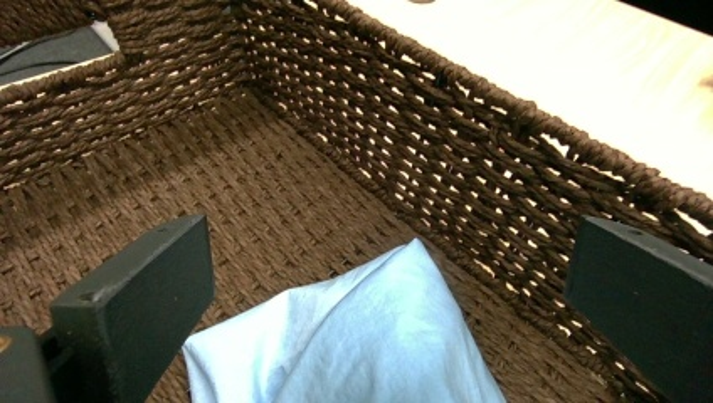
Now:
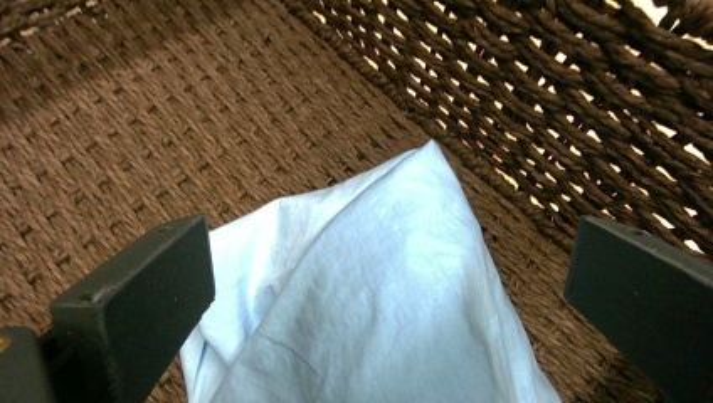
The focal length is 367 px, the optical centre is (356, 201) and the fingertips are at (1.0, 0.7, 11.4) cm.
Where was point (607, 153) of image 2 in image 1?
[555, 246]
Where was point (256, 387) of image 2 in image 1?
out of view
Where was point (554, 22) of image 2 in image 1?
[498, 151]
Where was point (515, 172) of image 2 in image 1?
[490, 262]
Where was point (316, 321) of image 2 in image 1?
[323, 394]
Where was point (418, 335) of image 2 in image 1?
[408, 400]
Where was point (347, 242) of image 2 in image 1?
[348, 324]
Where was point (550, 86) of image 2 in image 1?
[504, 194]
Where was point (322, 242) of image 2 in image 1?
[327, 325]
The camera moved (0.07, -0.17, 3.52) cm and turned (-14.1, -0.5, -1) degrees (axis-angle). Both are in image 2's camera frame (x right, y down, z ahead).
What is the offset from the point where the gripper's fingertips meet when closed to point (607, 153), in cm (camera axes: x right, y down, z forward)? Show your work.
Same point in image 1: (555, 246)
Lens distortion: small
With the camera's turn undone = (555, 246) rotated by (14.1, 0.5, 1) degrees = (559, 159)
Disparity in x = 559 - 607 = -48 px
Pixels from centre = 559 - 356 = 203 px
Depth = (focal length · move right - pixels from centre · move ahead) / disparity = (367 · 0.07 - 203 · 3.52) / (-48) = (25.69 - 714.56) / (-48) = -688.87 / (-48) = 14.4 cm
Right of the camera ≈ 10.0 cm
Down from the camera ≈ -1.9 cm
Offset = (right, down, depth) - fingertips = (10.0, -1.9, 14.4) - (1.0, 0.7, 11.4) = (9.0, -2.6, 3.0) cm
Would the fingertips close on that exact spot? no
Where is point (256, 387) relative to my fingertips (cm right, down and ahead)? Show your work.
Same point in image 1: out of view, so can't triangulate
Depth by eye ≈ 12.3 cm
Right of the camera = (x - centre x) · depth / focal length = (256 - 356) · 12.3 / 367 = -3.4 cm
Down from the camera = (y - centre y) · depth / focal length = (387 - 201) · 12.3 / 367 = 6.2 cm
Offset = (right, down, depth) - fingertips = (-3.4, 6.2, 12.3) - (1.0, 0.7, 11.4) = (-4.4, 5.5, 0.9) cm
Would the fingertips close on that exact spot? no
